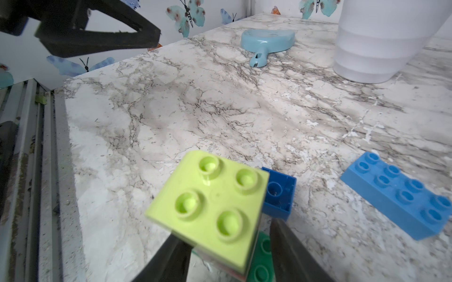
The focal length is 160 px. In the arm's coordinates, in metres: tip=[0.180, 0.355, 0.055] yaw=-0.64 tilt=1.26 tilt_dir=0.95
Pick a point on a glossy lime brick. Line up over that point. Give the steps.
Glossy lime brick: pixel (206, 205)
Where the gripper would land: (228, 230)
Gap right in the image ~ -0.004 m
Gap up in the image ~ -0.007 m (measured in the arm's xy plane; from this camera angle, the point appears above the landing spot)
Image right, in the arm's axes = (cos(yaw), sin(yaw)) = (cos(-0.64), sin(-0.64)) = (0.802, -0.597)
Image up, in the arm's axes = (-sin(yaw), cos(yaw)) = (0.597, 0.802)
Move = gap right * image right + gap up * image up = -0.004 * (0.802, -0.597) + (-0.007) * (0.597, 0.802) = (-0.007, -0.003) m
Target = tip + move = (0.180, 0.355) + (-0.007, -0.003) = (0.173, 0.352) m
Distance to move = sqrt((-0.007)**2 + (-0.003)**2) = 0.008 m
Lined up before the move (within 0.02 m)? 0.008 < 0.02, so yes
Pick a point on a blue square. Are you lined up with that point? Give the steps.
Blue square: pixel (276, 207)
Where the gripper would land: (228, 230)
Gap right in the image ~ 0.039 m
Gap up in the image ~ 0.026 m
Image right, in the arm's axes = (cos(yaw), sin(yaw)) = (cos(-0.64), sin(-0.64)) = (0.802, -0.597)
Image up, in the arm's axes = (-sin(yaw), cos(yaw)) = (0.597, 0.802)
Move = gap right * image right + gap up * image up = 0.039 * (0.802, -0.597) + 0.026 * (0.597, 0.802) = (0.047, -0.002) m
Target = tip + move = (0.180, 0.355) + (0.047, -0.002) = (0.227, 0.353) m
Distance to move = sqrt(0.047**2 + (-0.002)**2) = 0.047 m
Lined up (within 0.02 m)? 0.047 >= 0.02, so no
